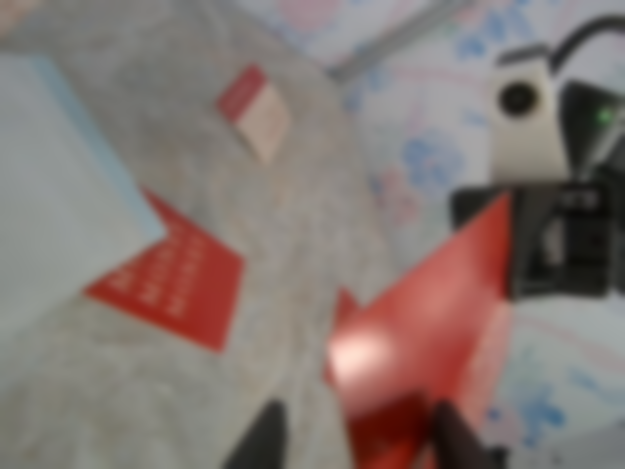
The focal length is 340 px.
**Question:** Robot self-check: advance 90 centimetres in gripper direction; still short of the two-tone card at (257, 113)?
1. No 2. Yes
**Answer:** 1

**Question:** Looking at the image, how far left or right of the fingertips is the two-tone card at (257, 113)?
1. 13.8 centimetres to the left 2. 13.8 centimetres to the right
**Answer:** 1

